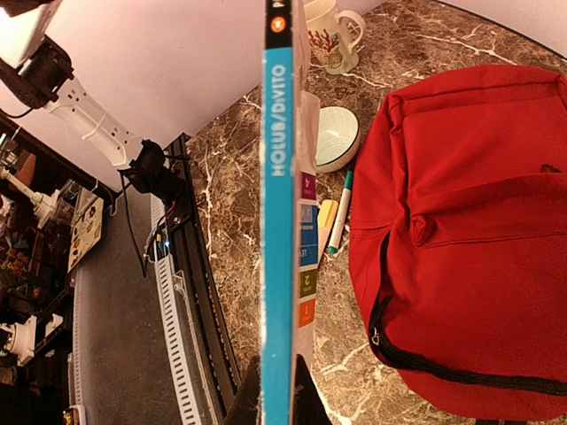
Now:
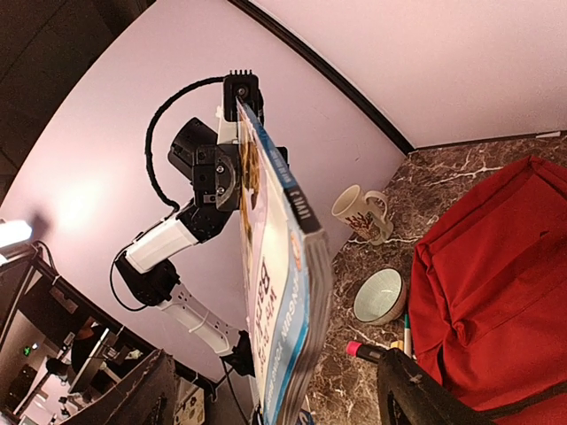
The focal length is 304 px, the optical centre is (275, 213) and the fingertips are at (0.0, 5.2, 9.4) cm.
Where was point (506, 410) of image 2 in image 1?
[448, 374]
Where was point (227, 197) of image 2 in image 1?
out of view
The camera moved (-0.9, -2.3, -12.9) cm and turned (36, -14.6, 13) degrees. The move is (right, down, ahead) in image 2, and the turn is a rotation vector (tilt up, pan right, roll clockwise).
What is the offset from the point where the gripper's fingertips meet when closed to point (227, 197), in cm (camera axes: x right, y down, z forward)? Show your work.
Same point in image 1: out of view, so can't triangulate
Estimated depth ≈ 29.0 cm
Right of the camera = (x - centre x) · depth / focal length = (227 - 275) · 29.0 / 304 = -4.6 cm
Down from the camera = (y - centre y) · depth / focal length = (197 - 213) · 29.0 / 304 = -1.5 cm
Offset = (right, down, depth) - fingertips = (-4.6, -1.5, 29.0) - (0.0, 5.2, 9.4) = (-4.6, -6.7, 19.6) cm
Between the fingers? no
